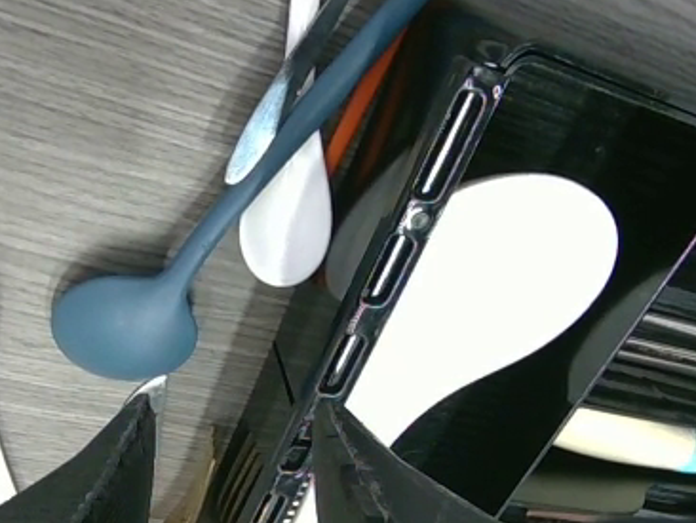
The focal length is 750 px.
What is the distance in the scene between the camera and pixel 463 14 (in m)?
0.176

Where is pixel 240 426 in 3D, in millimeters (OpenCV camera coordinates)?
(-36, 55, 245)

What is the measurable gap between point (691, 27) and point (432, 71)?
8.8cm

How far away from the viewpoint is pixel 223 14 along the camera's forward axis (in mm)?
183

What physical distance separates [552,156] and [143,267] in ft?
0.370

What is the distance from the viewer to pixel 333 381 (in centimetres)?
18.1

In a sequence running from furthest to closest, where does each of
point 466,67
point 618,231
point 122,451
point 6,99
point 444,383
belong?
point 444,383, point 618,231, point 6,99, point 466,67, point 122,451

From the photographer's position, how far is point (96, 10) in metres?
0.175

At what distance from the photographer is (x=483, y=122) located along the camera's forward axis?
0.514ft

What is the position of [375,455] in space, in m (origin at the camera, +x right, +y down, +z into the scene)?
(0.004, 0.029, 0.110)

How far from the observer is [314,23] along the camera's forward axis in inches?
7.27

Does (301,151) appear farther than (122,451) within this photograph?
Yes

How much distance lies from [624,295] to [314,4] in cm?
11.0

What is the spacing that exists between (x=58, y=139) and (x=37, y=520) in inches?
5.06

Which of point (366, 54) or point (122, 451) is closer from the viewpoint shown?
point (122, 451)

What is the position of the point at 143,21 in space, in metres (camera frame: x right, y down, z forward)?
(-0.049, -0.057, 0.179)

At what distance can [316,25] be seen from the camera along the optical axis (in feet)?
0.606

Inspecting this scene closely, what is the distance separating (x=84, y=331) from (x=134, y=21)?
0.085m

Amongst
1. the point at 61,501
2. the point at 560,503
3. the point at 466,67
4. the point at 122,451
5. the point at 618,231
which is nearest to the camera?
the point at 61,501

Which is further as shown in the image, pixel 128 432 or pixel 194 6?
pixel 194 6

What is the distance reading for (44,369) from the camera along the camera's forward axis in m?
0.219

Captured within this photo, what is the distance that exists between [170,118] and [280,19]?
37 millimetres

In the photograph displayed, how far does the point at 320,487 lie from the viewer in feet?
0.435
